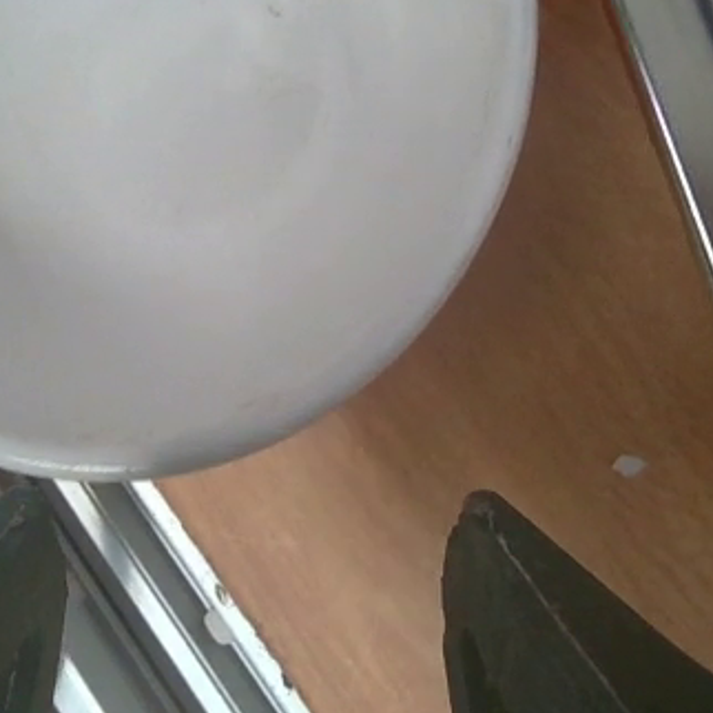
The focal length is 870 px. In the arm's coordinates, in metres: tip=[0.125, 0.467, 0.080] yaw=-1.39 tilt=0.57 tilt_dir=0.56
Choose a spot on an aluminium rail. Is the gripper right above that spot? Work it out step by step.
Aluminium rail: at (105, 592)
Going straight down, the gripper lands at: (344, 435)
Offset right in the image ≈ -0.049 m
Offset up in the image ≈ -0.033 m
Image right, in the arm's axes = (cos(yaw), sin(yaw)) = (cos(-1.39), sin(-1.39)) = (0.180, -0.984)
Image up, in the arm's axes = (-sin(yaw), cos(yaw)) = (0.984, 0.180)
Move = offset right × image right + offset up × image up = -0.049 × (0.180, -0.984) + (-0.033) × (0.984, 0.180) = (-0.041, 0.042) m
Goal = tip + move = (0.125, 0.467) + (-0.041, 0.042) = (0.084, 0.509) m
Distance to move = √((-0.041)² + 0.042²) = 0.059 m
Lined up (within 0.02 m)? 0.059 ≥ 0.02, so no
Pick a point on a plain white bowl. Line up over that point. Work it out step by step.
Plain white bowl: at (136, 80)
Going straight down, the gripper lands at: (344, 435)
Offset right in the image ≈ -0.038 m
Offset up in the image ≈ 0.067 m
Image right, in the arm's axes = (cos(yaw), sin(yaw)) = (cos(-1.39), sin(-1.39)) = (0.180, -0.984)
Image up, in the arm's axes = (-sin(yaw), cos(yaw)) = (0.984, 0.180)
Move = offset right × image right + offset up × image up = -0.038 × (0.180, -0.984) + 0.067 × (0.984, 0.180) = (0.059, 0.049) m
Goal = tip + move = (0.125, 0.467) + (0.059, 0.049) = (0.184, 0.516) m
Distance to move = √(0.059² + 0.049²) = 0.077 m
Lined up before the move (within 0.02 m)? 0.077 ≥ 0.02, so no
